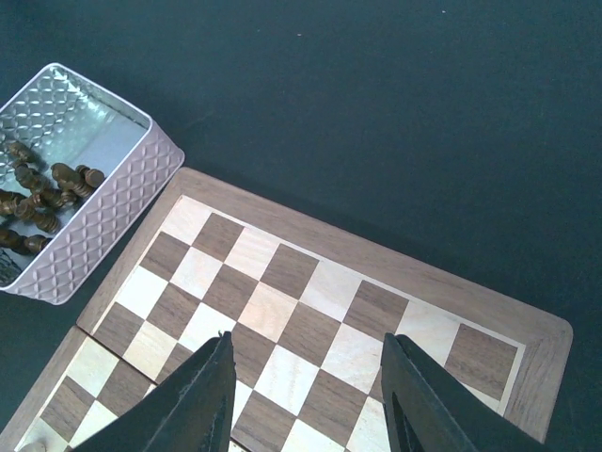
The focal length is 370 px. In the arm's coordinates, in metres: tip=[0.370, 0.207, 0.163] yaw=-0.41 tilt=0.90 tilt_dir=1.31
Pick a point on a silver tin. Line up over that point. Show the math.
Silver tin: pixel (66, 117)
Where the gripper would land: (350, 378)
Error right in the image ≈ -0.290 m
Error up in the image ≈ 0.262 m
Image right, in the arm's axes = (cos(yaw), sin(yaw)) = (cos(-0.41), sin(-0.41)) = (0.917, -0.399)
Image up, in the arm's axes = (-sin(yaw), cos(yaw)) = (0.399, 0.917)
Move = error right · image right + error up · image up = -0.290 · (0.917, -0.399) + 0.262 · (0.399, 0.917) = (-0.161, 0.356) m
Goal = tip + move = (0.370, 0.207) + (-0.161, 0.356) = (0.209, 0.563) m
Length of the move = √((-0.161)² + 0.356²) = 0.391 m
Lined up before moving (within 0.02 m)? 0.391 ≥ 0.02, so no
